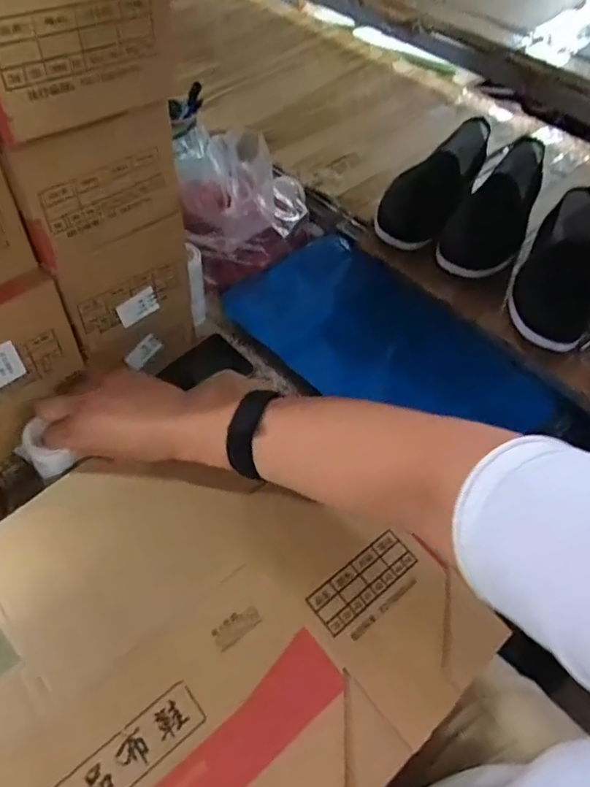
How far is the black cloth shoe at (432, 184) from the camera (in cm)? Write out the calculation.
Edges: (483, 117), (388, 245)
Actual size across the line of sight ≈ 23.8 cm
Apparent size = √((483 − 388)² + (245 − 117)²) = 159 px
Focal length ≈ 550 px
Distance from the camera = focal length × actual size / apparent size = 550 × 23.8 / 159 = 82.3 cm
